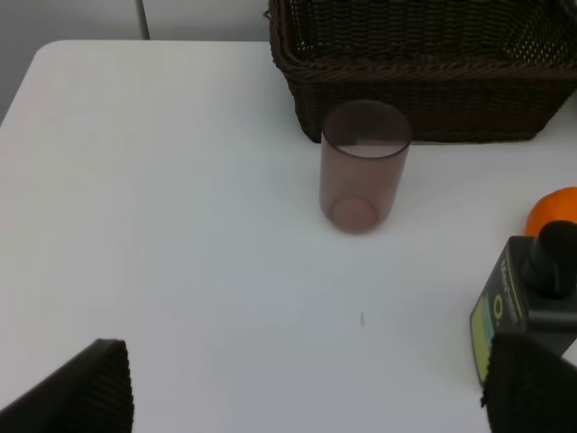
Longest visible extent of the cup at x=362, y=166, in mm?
approx. 110 mm
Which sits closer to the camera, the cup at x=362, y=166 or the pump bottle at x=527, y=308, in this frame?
the pump bottle
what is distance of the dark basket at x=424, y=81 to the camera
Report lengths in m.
approx. 0.466 m
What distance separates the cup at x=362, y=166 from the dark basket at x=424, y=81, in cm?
approx. 12.0 cm
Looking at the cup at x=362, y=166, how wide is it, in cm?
approx. 6.2 cm
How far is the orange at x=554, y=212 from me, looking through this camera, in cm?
approx. 43.1 cm
